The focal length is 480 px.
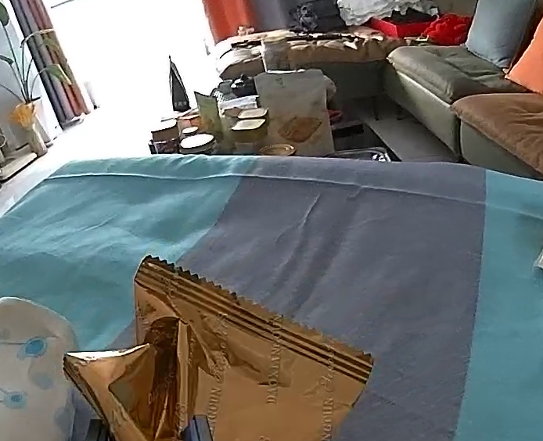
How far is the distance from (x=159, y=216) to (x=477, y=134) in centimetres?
132.9

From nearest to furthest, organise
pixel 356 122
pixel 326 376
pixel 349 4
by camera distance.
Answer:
pixel 326 376 < pixel 356 122 < pixel 349 4

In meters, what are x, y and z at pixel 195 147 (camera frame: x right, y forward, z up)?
(-0.161, 1.055, 0.163)

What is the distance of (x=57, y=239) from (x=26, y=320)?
0.502 feet

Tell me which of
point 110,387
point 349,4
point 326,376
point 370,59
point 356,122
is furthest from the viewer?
point 349,4

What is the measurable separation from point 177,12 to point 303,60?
1.881m

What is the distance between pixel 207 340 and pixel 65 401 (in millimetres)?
63

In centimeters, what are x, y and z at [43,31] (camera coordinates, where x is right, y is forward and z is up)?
(-155.3, 308.9, 147.5)

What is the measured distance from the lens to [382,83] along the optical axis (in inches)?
87.35

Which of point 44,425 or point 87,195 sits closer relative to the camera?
point 44,425

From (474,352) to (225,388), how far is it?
0.377ft

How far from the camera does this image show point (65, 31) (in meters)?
3.404

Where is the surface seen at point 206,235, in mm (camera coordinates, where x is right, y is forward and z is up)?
(-39, 288, -9)

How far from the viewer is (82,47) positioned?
11.465 ft

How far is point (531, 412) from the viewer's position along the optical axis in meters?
0.158

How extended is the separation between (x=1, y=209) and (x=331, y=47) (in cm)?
189.1

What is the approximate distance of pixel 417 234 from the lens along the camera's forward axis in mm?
260

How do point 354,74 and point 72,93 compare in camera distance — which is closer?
point 354,74

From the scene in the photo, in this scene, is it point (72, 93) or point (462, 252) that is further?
point (72, 93)

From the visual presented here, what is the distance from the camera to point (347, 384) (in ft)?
0.466

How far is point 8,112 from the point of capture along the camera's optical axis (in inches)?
114.07

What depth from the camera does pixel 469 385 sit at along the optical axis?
174 mm

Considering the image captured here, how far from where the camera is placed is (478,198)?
0.279 m
